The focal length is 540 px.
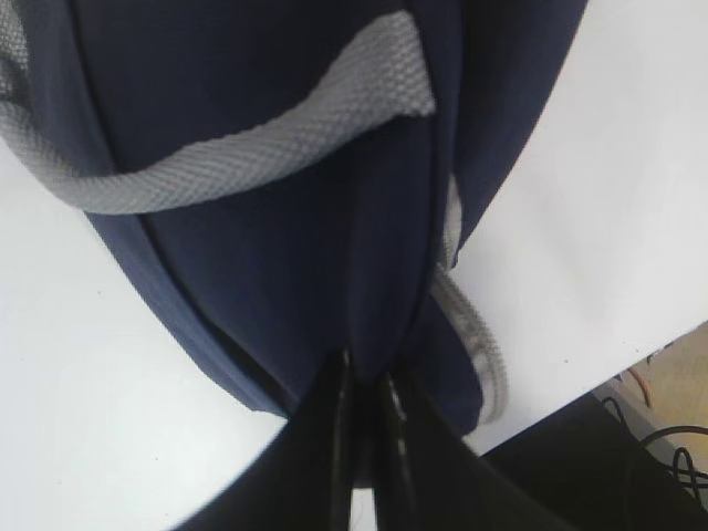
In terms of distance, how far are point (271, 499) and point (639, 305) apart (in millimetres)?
332

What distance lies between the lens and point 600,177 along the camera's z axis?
0.337 meters

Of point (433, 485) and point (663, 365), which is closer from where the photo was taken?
point (433, 485)

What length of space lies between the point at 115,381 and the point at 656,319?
1.060 feet

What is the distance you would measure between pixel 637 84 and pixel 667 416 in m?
1.301

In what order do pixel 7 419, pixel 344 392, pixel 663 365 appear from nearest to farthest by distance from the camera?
pixel 344 392
pixel 7 419
pixel 663 365

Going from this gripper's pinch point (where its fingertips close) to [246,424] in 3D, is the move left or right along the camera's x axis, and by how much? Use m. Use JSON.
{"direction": "left", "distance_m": 0.064}

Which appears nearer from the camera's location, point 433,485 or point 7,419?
point 433,485

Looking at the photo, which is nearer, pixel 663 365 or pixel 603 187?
pixel 603 187

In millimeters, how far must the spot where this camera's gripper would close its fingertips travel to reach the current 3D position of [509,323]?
230

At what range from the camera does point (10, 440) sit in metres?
0.293

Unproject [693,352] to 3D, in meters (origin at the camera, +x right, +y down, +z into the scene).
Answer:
(0.848, 0.262, 1.374)

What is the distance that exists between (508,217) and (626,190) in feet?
0.255

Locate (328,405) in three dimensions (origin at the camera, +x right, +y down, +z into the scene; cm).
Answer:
(-0.4, 2.7, 9.2)

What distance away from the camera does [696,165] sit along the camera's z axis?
34.5cm

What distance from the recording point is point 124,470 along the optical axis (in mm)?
301

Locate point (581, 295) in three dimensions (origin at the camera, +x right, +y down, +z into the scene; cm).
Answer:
(14.0, 3.0, 33.6)

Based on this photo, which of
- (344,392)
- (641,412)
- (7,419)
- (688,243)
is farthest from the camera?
(641,412)

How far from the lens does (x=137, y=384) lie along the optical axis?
30.1cm

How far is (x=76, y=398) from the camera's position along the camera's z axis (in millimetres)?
297

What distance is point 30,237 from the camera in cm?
29.2

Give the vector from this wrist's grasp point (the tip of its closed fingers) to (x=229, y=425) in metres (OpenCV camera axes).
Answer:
(-0.073, 0.065, 0.188)

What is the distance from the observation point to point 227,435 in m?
0.308

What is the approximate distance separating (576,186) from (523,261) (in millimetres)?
57

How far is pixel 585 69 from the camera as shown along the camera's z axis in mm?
334

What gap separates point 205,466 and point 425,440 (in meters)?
0.262

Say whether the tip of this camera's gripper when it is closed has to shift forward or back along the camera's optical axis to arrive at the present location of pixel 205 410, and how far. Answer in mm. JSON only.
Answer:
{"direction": "forward", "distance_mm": 187}
